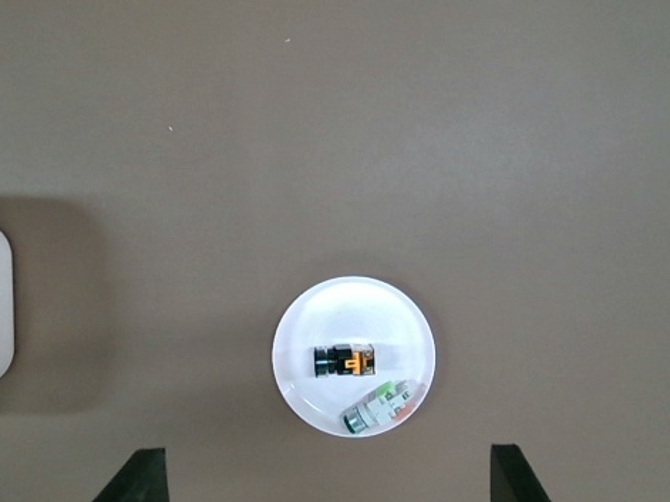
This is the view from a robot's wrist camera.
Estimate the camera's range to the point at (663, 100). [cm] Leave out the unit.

59.9

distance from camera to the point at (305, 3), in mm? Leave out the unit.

628

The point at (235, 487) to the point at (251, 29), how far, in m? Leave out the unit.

0.535

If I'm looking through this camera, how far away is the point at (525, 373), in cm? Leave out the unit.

62.3

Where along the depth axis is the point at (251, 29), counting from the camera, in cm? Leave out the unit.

63.4

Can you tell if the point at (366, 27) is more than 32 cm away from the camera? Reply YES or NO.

YES

